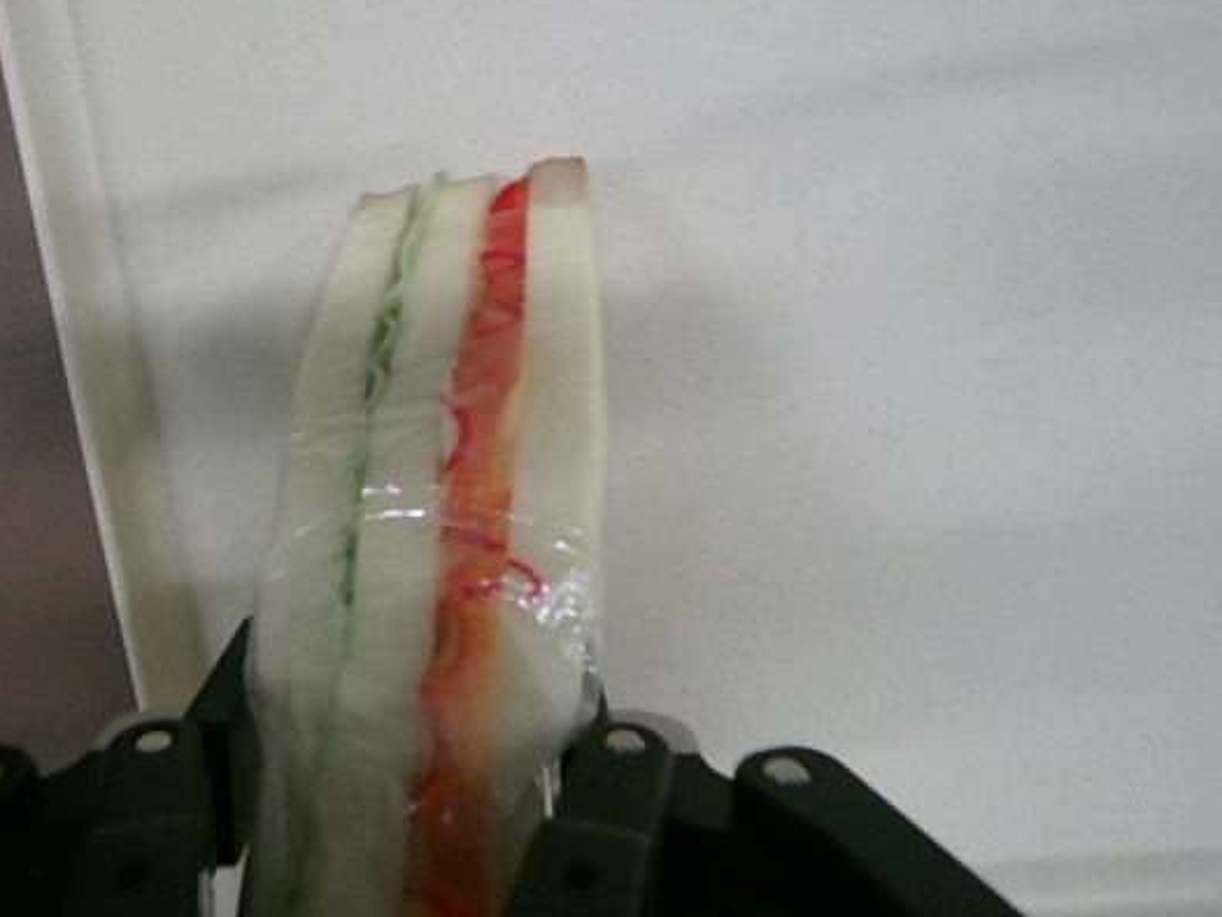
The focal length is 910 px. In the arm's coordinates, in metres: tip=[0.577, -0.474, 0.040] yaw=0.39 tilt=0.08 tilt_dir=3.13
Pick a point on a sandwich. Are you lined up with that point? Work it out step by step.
Sandwich: pixel (431, 569)
Where the gripper would land: (416, 659)
Gap right in the image ≈ 0.008 m
Gap up in the image ≈ 0.031 m
Image right, in the arm's axes = (cos(yaw), sin(yaw)) = (cos(0.39), sin(0.39)) = (0.925, 0.380)
Image up, in the arm's axes = (-sin(yaw), cos(yaw)) = (-0.380, 0.925)
Move = gap right * image right + gap up * image up = 0.008 * (0.925, 0.380) + 0.031 * (-0.380, 0.925) = (-0.004, 0.032) m
Target = tip + move = (0.577, -0.474) + (-0.004, 0.032) = (0.573, -0.442) m
Distance to move = sqrt((-0.004)^2 + 0.032^2) = 0.032 m
Lined up (within 0.02 m)? 0.032 >= 0.02, so no
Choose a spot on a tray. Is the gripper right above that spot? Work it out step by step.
Tray: pixel (850, 150)
Where the gripper would land: (416, 659)
Gap right in the image ≈ 0.084 m
Gap up in the image ≈ 0.092 m
Image right, in the arm's axes = (cos(yaw), sin(yaw)) = (cos(0.39), sin(0.39)) = (0.925, 0.380)
Image up, in the arm's axes = (-sin(yaw), cos(yaw)) = (-0.380, 0.925)
Move = gap right * image right + gap up * image up = 0.084 * (0.925, 0.380) + 0.092 * (-0.380, 0.925) = (0.043, 0.117) m
Target = tip + move = (0.577, -0.474) + (0.043, 0.117) = (0.620, -0.357) m
Distance to move = sqrt(0.043^2 + 0.117^2) = 0.125 m
Lined up (within 0.02 m)? 0.125 >= 0.02, so no
